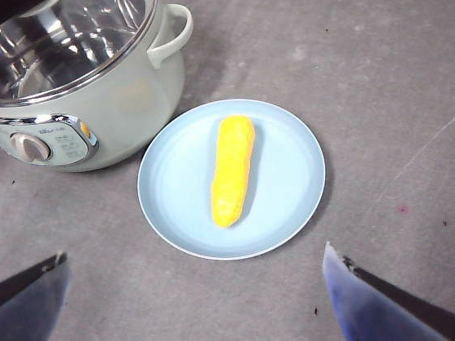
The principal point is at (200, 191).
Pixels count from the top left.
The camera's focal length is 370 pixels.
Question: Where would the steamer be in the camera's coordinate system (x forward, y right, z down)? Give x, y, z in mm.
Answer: [377, -64, -99]

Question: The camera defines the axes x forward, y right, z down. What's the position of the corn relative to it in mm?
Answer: [375, 35, -22]

